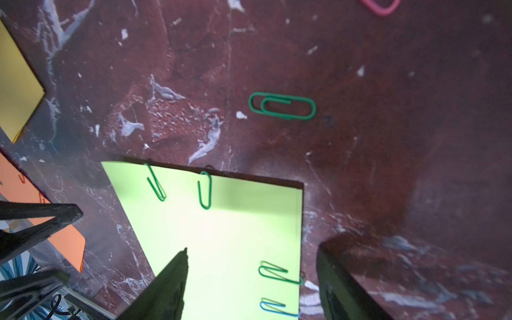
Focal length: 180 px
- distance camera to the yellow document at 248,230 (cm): 11.0
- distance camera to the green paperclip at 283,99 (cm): 7.4
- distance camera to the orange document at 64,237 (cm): 28.3
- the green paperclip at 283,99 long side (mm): 29
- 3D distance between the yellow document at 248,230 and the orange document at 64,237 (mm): 348
